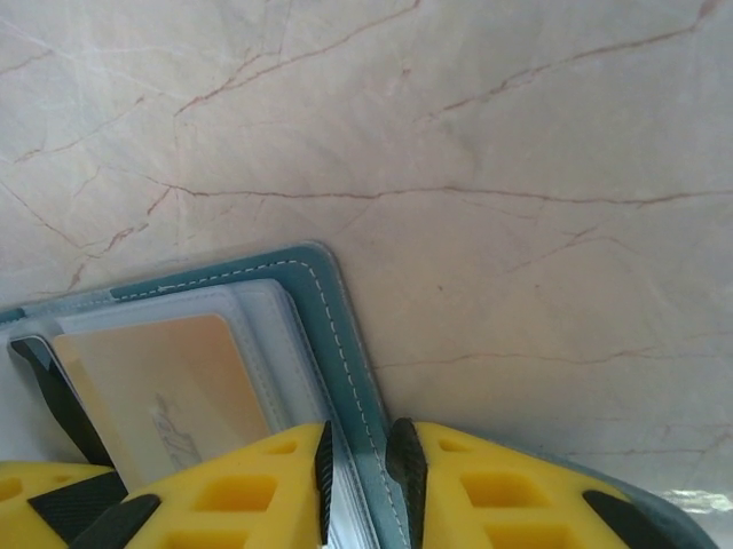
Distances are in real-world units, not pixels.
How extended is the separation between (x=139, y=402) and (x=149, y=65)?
7.7 centimetres

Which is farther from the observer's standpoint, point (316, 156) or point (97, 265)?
point (97, 265)

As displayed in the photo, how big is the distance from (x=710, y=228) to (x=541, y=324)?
0.088 feet

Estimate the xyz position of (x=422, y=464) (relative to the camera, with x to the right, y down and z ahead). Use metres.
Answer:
(0.010, 0.030, 0.072)

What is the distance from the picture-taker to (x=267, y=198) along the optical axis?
3.34 inches

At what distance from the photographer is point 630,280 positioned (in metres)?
0.067

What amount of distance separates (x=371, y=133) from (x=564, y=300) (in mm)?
41

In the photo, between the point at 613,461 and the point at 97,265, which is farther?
the point at 97,265

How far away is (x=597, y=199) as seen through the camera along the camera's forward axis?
64mm

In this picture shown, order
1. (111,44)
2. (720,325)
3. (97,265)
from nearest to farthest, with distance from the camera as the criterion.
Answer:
1. (720,325)
2. (111,44)
3. (97,265)

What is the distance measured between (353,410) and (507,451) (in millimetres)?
32

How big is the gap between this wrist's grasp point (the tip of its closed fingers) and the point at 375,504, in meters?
0.017

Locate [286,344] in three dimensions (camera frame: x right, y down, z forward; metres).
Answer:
(-0.015, 0.014, 0.090)

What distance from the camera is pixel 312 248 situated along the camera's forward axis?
8.5 cm

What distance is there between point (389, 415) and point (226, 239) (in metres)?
0.050

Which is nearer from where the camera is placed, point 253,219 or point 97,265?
point 253,219

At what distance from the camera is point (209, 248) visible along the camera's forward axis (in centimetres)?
9.5

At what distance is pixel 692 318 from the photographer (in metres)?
0.066

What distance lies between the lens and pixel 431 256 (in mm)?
77

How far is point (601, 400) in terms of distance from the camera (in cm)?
7.6

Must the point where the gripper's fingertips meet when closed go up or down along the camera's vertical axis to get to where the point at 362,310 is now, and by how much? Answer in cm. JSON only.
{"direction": "up", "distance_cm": 2.8}

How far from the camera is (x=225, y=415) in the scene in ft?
0.334

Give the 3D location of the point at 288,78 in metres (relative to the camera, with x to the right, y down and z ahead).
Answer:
(-0.012, -0.033, 0.075)

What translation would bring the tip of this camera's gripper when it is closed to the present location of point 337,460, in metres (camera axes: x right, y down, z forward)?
(-0.007, 0.005, 0.003)

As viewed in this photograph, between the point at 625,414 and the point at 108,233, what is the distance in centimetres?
11.3

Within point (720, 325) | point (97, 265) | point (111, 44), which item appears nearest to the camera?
point (720, 325)

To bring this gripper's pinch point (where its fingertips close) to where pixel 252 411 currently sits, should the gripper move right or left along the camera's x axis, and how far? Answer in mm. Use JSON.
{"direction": "left", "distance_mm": 25}
